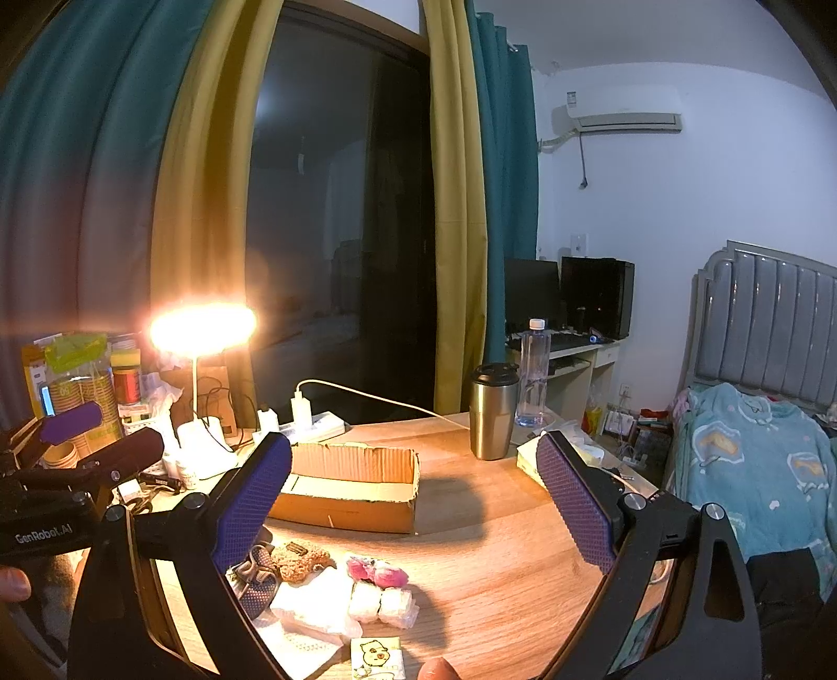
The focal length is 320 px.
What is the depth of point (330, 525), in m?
0.383
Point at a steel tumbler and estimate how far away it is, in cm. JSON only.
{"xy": [495, 383], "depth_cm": 51.3}
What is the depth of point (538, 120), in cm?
186.8
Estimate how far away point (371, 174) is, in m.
1.160
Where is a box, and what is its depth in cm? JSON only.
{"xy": [359, 487], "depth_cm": 47.8}
